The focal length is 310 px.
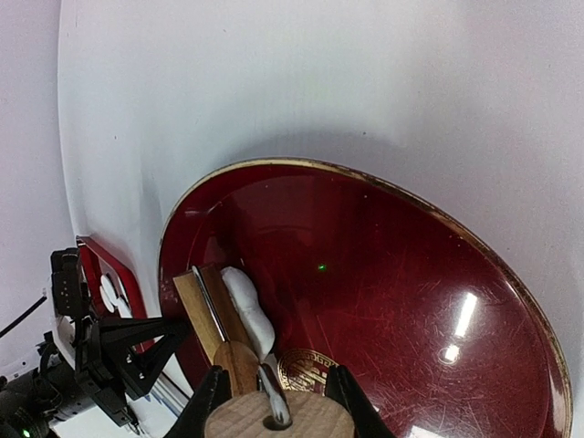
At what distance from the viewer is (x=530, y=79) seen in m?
0.076

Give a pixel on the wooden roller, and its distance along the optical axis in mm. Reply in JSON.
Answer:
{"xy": [203, 309], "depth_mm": 174}

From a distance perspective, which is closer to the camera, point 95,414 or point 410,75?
point 410,75

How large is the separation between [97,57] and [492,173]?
39.3 cm

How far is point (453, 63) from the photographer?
92 mm

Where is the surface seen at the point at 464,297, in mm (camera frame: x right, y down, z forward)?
(72, 31, 111)

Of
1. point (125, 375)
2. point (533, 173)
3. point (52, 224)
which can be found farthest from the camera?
point (52, 224)

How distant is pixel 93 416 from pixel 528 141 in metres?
1.114

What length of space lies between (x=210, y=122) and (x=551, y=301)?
0.653 ft

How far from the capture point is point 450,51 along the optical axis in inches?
3.59

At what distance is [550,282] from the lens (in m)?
0.087

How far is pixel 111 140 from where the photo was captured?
0.299 m

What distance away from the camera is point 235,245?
0.196 meters

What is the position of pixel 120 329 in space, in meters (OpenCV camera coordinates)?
(-0.142, 0.095, 0.235)

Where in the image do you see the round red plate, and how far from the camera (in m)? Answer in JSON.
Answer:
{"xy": [382, 274], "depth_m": 0.134}

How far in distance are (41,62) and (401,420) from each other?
0.759m

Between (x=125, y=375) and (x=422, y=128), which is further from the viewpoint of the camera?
(x=125, y=375)

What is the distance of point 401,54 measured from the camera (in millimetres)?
103

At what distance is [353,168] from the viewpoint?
13.2 cm
